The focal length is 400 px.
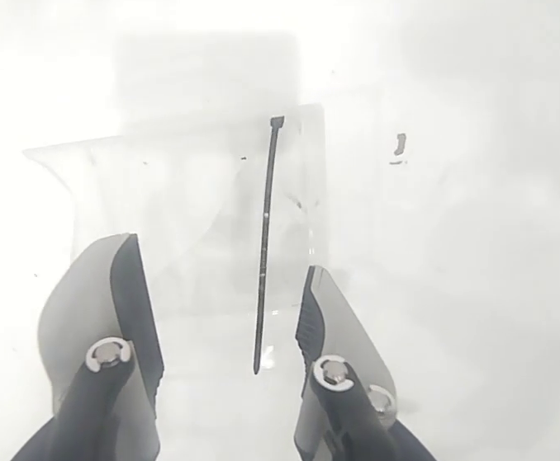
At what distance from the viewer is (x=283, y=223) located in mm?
170

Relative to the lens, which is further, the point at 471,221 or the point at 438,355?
the point at 438,355

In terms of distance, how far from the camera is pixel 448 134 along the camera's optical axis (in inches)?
6.40

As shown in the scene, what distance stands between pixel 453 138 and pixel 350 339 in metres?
0.099

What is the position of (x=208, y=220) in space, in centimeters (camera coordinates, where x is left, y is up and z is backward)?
(3.0, 0.4, -16.8)

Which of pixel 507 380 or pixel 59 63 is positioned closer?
pixel 59 63

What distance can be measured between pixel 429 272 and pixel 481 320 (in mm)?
38

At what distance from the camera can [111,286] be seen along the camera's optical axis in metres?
0.098

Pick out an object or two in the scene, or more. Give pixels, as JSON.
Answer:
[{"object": "black zip tie", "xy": [265, 242]}, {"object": "clear plastic sheet", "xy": [175, 191]}]

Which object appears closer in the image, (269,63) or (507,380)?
(269,63)

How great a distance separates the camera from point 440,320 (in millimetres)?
189

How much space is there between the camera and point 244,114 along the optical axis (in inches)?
6.13

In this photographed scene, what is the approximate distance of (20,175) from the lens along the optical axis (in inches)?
6.20

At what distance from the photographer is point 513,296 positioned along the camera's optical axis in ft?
0.613

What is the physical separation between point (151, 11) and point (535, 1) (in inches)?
5.23

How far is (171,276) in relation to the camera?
17.5 cm

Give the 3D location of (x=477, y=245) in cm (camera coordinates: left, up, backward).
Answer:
(-8.4, -0.7, -17.8)

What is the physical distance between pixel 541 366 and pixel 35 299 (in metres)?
0.252
